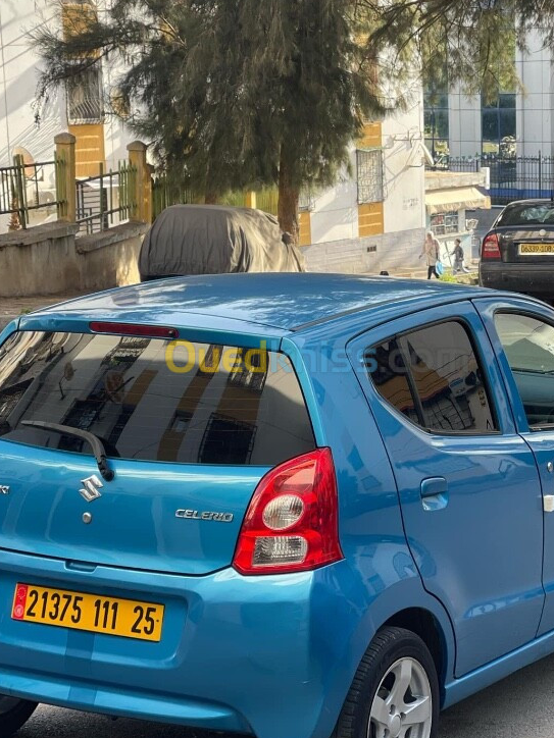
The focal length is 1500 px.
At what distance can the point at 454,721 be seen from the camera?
5187 millimetres

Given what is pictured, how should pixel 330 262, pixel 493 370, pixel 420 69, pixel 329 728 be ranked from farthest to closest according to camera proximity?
pixel 330 262
pixel 420 69
pixel 493 370
pixel 329 728

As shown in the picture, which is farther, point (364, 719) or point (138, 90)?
point (138, 90)

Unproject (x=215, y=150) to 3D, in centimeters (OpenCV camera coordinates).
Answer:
(-102, -366, 2507)

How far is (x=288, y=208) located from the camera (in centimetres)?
2681

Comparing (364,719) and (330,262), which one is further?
(330,262)

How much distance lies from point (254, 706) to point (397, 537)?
625mm

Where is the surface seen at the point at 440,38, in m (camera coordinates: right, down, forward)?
(2.55, -5.18, 23.34)

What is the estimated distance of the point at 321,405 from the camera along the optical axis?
4.16 meters

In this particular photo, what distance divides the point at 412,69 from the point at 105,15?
20.0 ft

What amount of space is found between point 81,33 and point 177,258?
1051 cm

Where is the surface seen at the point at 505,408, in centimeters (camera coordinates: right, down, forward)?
(76, 13, 497)

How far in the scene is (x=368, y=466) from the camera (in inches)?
165

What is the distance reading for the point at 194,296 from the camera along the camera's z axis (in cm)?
481

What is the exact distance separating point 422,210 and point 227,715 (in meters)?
44.3

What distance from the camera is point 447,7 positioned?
22.2 metres

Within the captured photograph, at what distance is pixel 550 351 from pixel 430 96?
2146 centimetres

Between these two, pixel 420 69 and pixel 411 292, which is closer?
pixel 411 292

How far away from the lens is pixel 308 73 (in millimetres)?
23380

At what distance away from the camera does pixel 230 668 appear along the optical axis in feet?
13.2

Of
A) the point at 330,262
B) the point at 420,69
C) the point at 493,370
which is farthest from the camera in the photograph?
the point at 330,262

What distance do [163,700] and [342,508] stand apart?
729 millimetres

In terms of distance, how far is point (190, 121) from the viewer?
2545 cm
